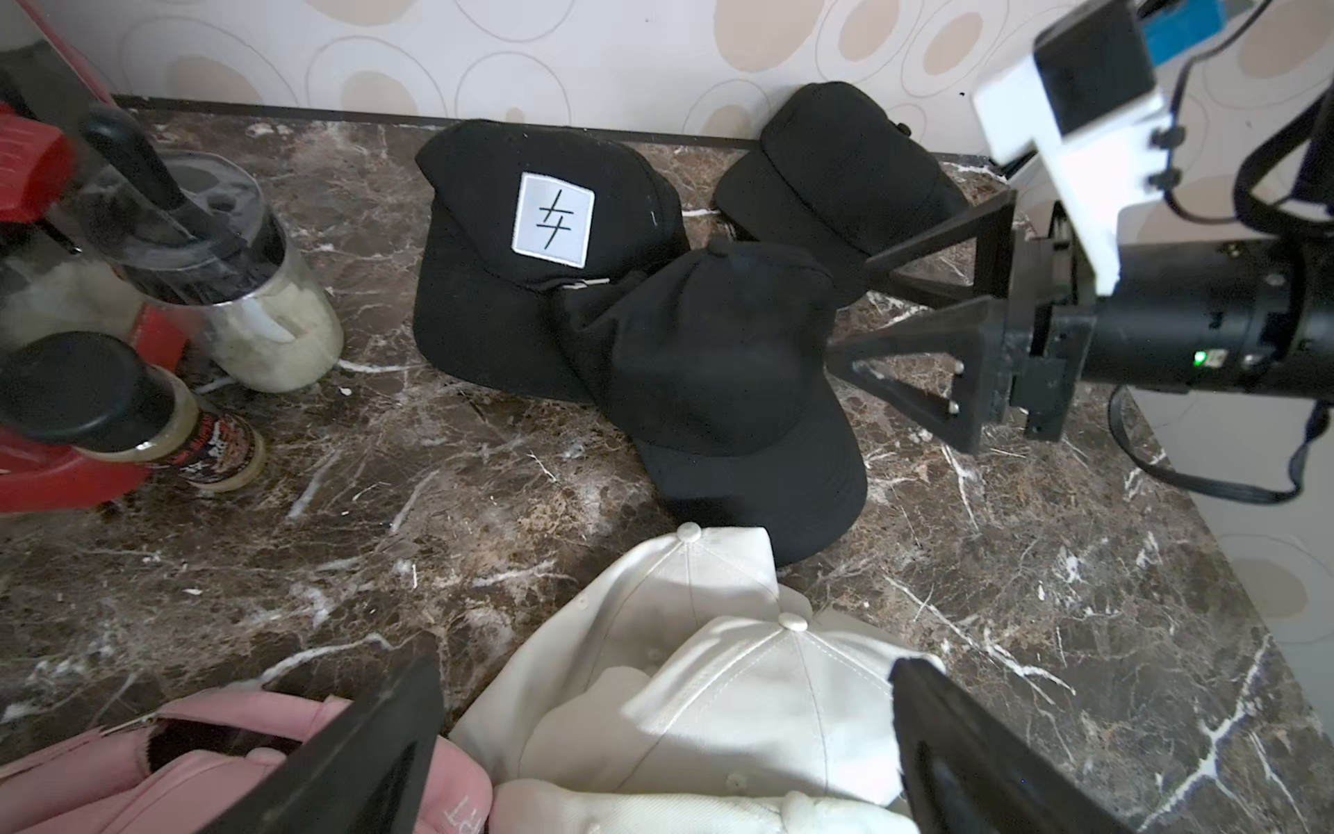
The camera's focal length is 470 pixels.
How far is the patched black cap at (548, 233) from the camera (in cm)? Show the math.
Physical size ≈ 17.3 cm
Edges: (531, 395), (560, 129)
Size in pixels = sqrt((560 - 531)^2 + (395 - 129)^2) = 268 px
Distance = focal length * physical size / size in pixels = 470 * 17.3 / 268 = 30.3 cm
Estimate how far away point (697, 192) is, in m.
0.446
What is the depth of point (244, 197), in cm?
20.7
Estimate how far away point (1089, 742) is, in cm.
34.5
